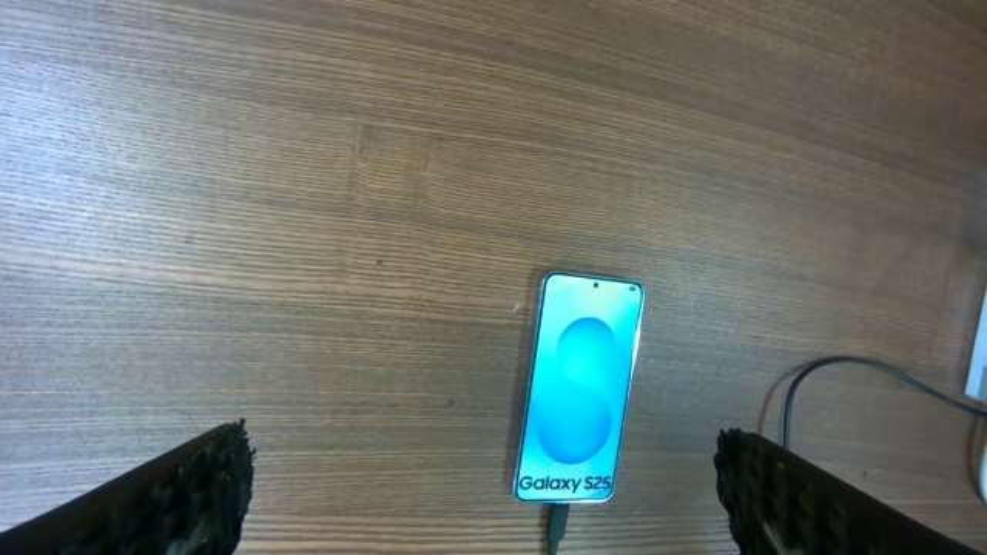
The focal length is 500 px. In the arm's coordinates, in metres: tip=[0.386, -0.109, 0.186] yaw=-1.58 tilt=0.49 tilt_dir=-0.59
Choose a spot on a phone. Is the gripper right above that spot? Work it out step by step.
Phone: at (588, 324)
Spot straight below the gripper: (394, 318)
Gap right in the image: about 0.118 m
Gap up in the image: about -0.006 m
Image right, in the arm's axes = (cos(yaw), sin(yaw)) = (cos(-1.58), sin(-1.58)) = (-0.009, -1.000)
Image up, in the arm's axes = (-sin(yaw), cos(yaw)) = (1.000, -0.009)
Move = gap right * image right + gap up * image up = 0.118 * (-0.009, -1.000) + (-0.006) * (1.000, -0.009) = (-0.007, -0.118) m
Goal = tip + move = (0.386, -0.109) + (-0.007, -0.118) = (0.379, -0.227) m
Length of the move = sqrt((-0.007)^2 + (-0.118)^2) = 0.118 m
Lined up (within 0.02 m)? 0.118 >= 0.02, so no
